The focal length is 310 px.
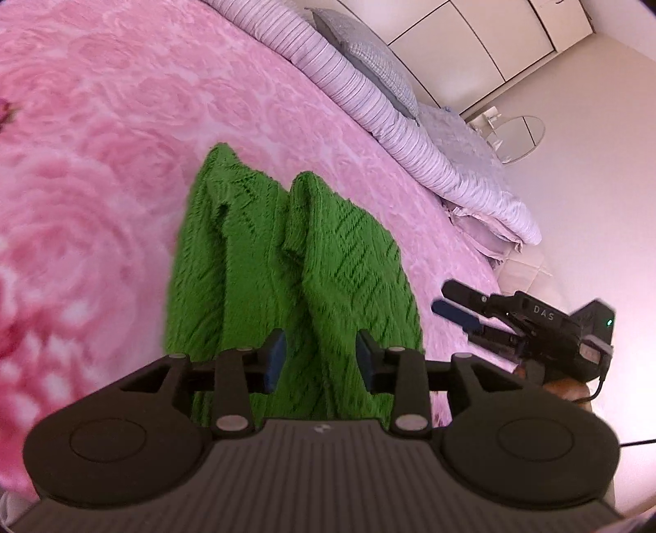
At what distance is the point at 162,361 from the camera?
0.087 m

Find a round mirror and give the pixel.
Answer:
(517,135)

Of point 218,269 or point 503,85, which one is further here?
point 503,85

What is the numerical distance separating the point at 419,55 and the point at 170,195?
7.005ft

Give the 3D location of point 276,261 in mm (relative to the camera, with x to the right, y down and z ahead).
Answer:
(-35, -2, 232)

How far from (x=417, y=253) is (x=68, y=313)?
0.586 m

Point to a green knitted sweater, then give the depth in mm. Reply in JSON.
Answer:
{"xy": [287, 267], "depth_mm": 236}

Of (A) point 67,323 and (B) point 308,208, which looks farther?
(B) point 308,208

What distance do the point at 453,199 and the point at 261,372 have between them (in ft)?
3.220

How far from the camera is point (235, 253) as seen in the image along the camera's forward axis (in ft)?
0.679

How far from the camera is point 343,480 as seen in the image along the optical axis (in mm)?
45

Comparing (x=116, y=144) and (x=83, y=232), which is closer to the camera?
(x=83, y=232)

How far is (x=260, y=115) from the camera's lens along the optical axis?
413 mm

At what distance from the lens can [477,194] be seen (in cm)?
89.4

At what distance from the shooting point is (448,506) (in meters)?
0.036

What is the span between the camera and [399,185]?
74.7 centimetres

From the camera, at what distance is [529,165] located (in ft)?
4.725

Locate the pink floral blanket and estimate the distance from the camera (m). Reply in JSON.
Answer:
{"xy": [103, 164], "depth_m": 0.177}

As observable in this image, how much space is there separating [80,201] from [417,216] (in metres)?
0.709

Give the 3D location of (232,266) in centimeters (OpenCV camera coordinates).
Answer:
(-6.0, 0.1, 20.0)
